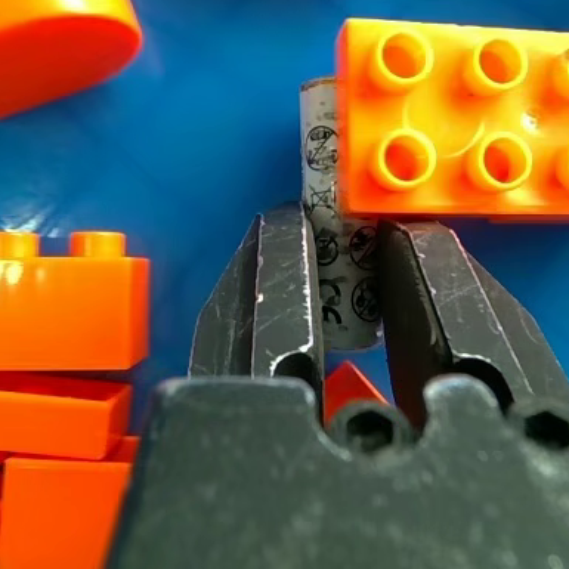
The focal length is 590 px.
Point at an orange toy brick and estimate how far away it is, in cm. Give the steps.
Position in the image: (482, 121)
Opposite edges: (519, 219), (525, 30)
Span in the image = √((525 - 519)² + (219 - 30)²) = 189 px
True span ≈ 3.2 cm
Distance from the camera = focal length · true span / span in the image = 590 · 3.2 / 189 = 10.0 cm
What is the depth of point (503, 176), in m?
0.096
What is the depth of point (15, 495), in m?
0.093
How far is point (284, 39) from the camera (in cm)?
12.6
